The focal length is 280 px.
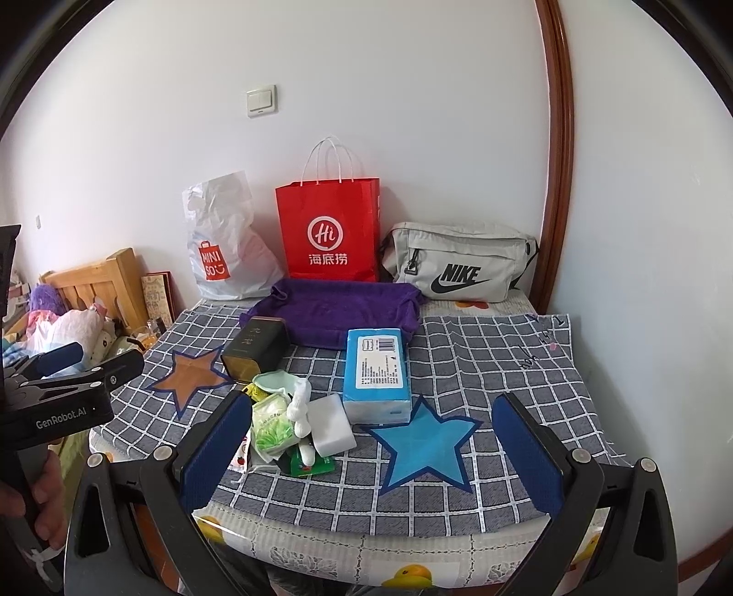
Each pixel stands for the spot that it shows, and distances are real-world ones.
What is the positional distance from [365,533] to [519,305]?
61.4cm

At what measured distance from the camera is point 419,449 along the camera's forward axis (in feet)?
1.103

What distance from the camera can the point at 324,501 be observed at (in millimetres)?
277

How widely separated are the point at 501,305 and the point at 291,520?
2.071 ft

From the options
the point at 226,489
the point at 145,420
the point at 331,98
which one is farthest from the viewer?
the point at 331,98

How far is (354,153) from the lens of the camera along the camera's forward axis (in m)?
0.641

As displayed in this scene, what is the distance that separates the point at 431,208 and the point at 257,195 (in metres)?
0.487

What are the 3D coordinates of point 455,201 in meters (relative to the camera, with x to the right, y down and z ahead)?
(0.222, -0.292, 0.688)

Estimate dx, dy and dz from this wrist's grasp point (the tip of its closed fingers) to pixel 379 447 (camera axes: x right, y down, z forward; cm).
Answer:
(0.8, 14.2, 21.3)

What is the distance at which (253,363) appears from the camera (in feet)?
1.361

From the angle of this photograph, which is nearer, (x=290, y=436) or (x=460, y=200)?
(x=290, y=436)

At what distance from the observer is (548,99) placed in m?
0.497

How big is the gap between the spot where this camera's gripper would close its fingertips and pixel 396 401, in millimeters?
240

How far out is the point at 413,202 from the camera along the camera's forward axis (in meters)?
0.699

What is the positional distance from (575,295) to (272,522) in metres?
0.788

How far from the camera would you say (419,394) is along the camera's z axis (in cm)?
42.5

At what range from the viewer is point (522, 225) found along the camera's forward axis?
2.287 feet

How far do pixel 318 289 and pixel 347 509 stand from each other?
520 millimetres

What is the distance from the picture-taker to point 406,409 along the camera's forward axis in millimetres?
363

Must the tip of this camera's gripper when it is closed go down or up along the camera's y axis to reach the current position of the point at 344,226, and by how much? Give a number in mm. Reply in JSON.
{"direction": "up", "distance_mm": 231}

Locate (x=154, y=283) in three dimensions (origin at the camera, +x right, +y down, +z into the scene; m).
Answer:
(-0.828, -0.108, 0.839)

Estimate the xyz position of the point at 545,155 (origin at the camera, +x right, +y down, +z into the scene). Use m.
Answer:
(0.481, -0.433, 0.586)

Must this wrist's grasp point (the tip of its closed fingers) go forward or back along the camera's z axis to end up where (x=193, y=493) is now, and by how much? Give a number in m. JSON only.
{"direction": "back", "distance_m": 0.073}

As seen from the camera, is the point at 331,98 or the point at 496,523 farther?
the point at 331,98

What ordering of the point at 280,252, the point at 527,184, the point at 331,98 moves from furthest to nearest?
the point at 280,252 > the point at 527,184 > the point at 331,98

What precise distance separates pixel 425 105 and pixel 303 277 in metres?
0.550

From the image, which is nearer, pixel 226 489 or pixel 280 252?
pixel 226 489
